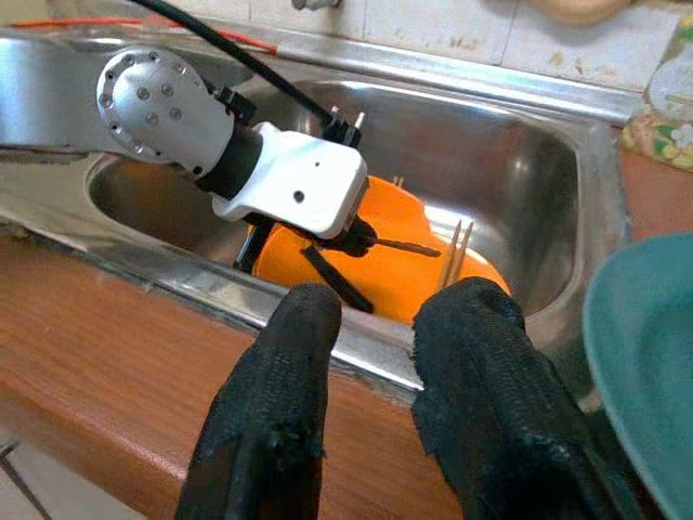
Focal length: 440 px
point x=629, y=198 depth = 34.1 cm
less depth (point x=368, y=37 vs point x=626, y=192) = Point x=626, y=192
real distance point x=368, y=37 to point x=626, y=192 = 40.5 cm
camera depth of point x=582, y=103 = 48.9 cm
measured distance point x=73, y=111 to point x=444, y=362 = 22.1 cm
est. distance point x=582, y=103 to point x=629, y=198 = 20.0 cm
